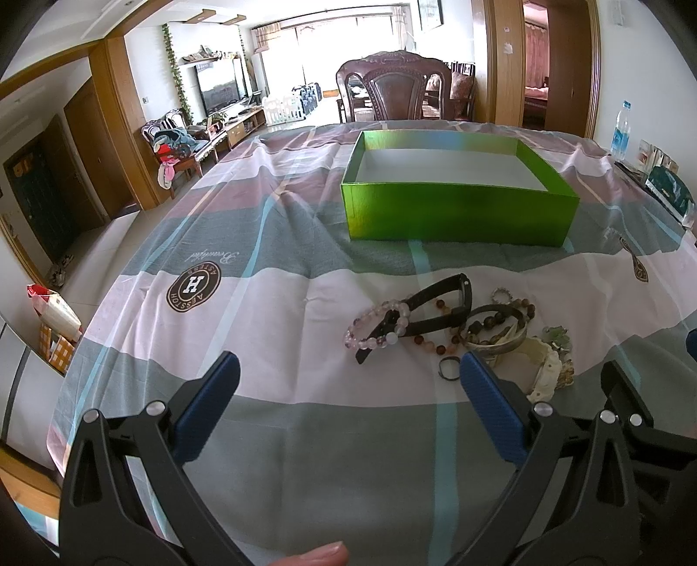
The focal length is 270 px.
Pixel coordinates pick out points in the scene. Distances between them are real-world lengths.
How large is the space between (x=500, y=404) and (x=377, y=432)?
11.7cm

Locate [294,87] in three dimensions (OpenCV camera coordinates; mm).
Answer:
(-1037, -3592, 4103)

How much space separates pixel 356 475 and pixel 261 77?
5966 mm

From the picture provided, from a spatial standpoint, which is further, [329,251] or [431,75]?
[431,75]

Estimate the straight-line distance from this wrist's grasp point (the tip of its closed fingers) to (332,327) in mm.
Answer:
98

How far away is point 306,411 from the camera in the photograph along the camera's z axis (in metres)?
0.178

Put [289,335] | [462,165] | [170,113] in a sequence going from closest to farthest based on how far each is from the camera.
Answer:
[289,335] < [462,165] < [170,113]

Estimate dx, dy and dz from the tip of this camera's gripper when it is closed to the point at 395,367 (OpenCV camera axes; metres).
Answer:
(0.036, 0.035, 0.065)

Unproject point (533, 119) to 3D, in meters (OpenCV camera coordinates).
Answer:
(2.594, -2.202, 2.609)

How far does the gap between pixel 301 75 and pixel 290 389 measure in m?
5.751

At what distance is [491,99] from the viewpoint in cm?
162.2

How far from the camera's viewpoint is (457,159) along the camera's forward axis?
37.4 cm

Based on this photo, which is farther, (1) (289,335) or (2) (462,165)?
(2) (462,165)

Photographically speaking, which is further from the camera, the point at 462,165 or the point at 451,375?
the point at 462,165

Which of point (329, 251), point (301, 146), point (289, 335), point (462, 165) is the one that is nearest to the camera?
point (289, 335)

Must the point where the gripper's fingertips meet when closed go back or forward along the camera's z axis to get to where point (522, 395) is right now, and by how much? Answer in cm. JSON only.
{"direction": "back", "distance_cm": 6.1}

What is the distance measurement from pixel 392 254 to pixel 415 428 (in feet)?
0.577

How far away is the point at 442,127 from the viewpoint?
61.0 centimetres

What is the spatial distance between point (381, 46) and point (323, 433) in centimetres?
583.4

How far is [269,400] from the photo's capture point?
0.186m

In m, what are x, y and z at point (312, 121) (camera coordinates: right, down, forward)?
(-0.574, -2.426, 3.676)

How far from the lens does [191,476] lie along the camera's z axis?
0.449 feet

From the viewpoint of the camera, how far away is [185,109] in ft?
8.556

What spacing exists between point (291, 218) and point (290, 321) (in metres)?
0.176

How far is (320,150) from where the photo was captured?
54.9cm

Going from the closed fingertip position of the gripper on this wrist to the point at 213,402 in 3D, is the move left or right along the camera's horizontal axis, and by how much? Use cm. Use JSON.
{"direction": "left", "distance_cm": 4.8}

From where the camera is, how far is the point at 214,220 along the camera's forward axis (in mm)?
397
